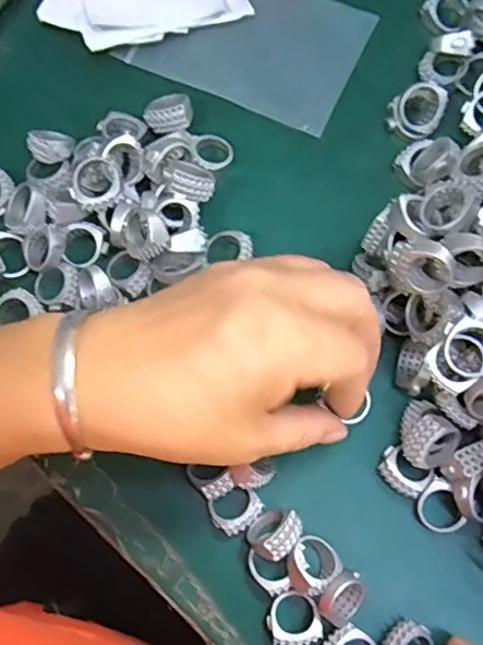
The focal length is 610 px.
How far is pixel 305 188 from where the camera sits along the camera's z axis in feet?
1.071

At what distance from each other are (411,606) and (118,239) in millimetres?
214

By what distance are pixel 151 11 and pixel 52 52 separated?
5.7 cm

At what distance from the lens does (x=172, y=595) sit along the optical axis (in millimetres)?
258

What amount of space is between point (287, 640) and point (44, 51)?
1.063 feet

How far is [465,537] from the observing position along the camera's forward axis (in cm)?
26.5

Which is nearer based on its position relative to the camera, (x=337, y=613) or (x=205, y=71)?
(x=337, y=613)

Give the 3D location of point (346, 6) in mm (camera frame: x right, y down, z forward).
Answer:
(57, -169, 356)

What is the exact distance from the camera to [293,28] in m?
0.351

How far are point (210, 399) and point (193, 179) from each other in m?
0.136

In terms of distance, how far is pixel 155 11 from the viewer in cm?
34.6

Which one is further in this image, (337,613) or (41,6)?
(41,6)

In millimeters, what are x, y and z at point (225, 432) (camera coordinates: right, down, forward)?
(-6, 39, 211)

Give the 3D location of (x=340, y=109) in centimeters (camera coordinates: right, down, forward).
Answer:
(5.1, -10.9, 33.5)

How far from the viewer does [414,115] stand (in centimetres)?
33.6

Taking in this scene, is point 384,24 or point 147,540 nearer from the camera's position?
point 147,540

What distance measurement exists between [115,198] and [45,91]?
9.6cm

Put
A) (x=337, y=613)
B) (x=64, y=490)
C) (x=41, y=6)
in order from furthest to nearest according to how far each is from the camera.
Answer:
1. (x=41, y=6)
2. (x=64, y=490)
3. (x=337, y=613)

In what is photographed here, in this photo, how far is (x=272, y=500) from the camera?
0.876 feet

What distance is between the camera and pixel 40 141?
31.7 cm

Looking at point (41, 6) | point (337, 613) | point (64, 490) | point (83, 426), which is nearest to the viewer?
point (83, 426)

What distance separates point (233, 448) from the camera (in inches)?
8.50

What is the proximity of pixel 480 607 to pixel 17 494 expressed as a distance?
32.7cm
